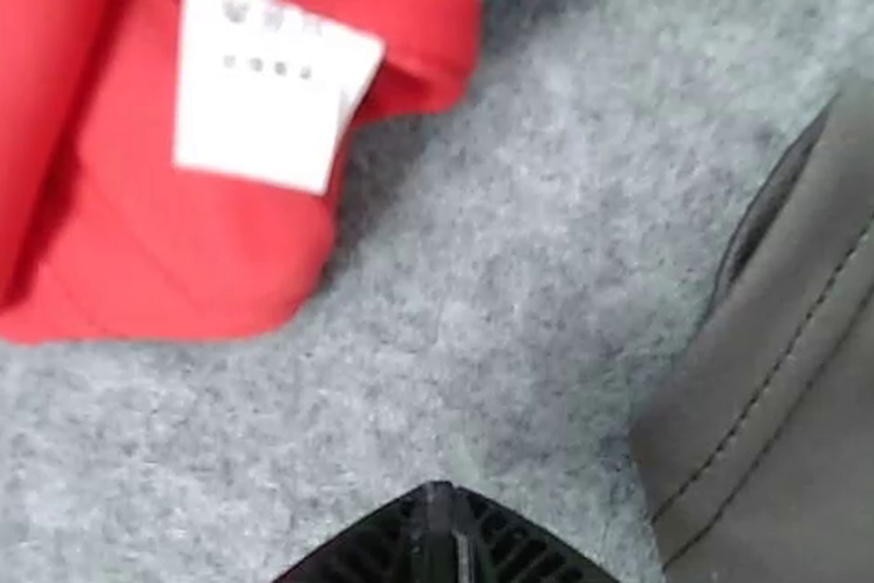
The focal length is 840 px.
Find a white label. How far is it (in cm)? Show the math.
Pixel: (275, 76)
Endpoints: (179, 65), (347, 125)
Size in pixels = √((347 − 179)² + (125 − 65)²) = 178 px
True size ≈ 1.6 cm
Distance from the camera = focal length × true size ÷ size in pixels = 840 × 1.6 ÷ 178 = 7.6 cm
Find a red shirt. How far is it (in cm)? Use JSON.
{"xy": [65, 227], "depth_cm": 10.5}
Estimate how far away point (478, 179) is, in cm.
11.8
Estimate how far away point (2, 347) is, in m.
0.13
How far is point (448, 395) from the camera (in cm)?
13.1
